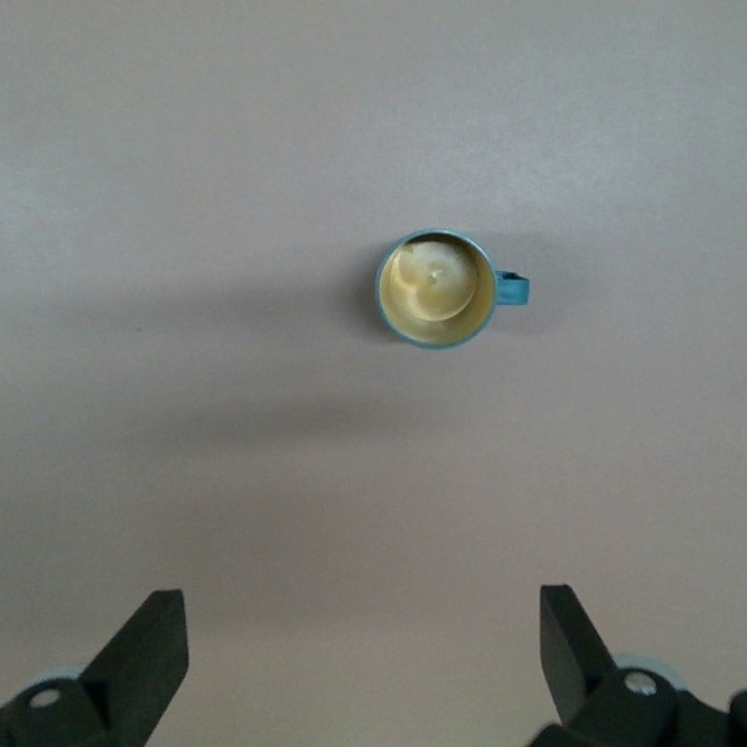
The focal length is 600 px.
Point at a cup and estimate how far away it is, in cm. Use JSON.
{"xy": [438, 284], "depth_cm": 50.6}
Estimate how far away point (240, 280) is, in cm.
51.0
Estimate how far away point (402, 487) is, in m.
0.550
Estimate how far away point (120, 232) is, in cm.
50.3
